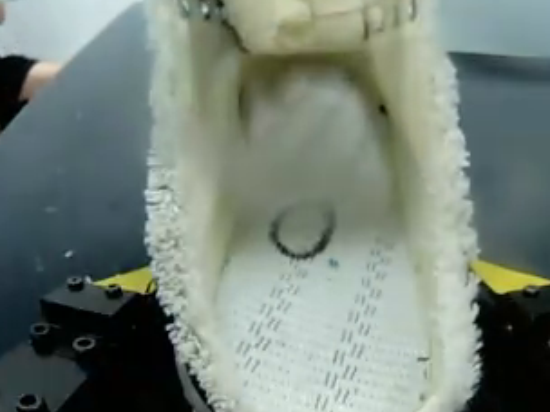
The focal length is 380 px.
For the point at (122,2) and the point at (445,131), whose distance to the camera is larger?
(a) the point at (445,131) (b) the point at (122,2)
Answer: b
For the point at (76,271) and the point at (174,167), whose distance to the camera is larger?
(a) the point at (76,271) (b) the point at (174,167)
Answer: a
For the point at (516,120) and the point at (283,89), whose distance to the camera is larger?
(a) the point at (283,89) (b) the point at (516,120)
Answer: b
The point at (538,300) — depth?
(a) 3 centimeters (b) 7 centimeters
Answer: b
